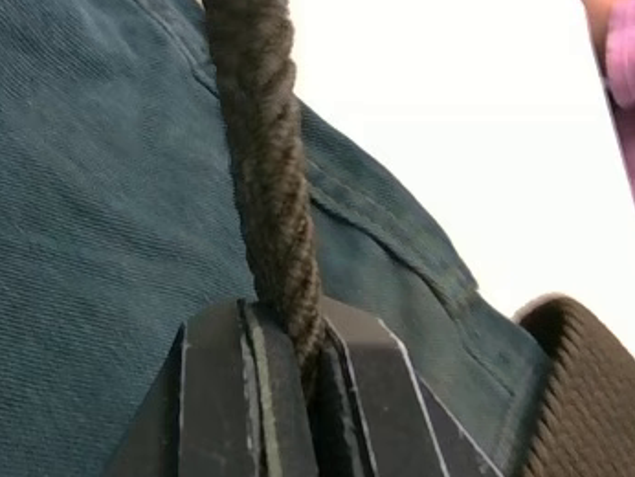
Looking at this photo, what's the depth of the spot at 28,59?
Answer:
~14.6 cm
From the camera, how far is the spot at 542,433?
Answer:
~18.1 cm
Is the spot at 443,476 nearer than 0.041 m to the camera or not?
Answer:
no
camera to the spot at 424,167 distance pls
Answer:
~25.5 cm
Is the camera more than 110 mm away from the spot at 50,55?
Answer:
yes
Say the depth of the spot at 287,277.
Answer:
~7.5 cm
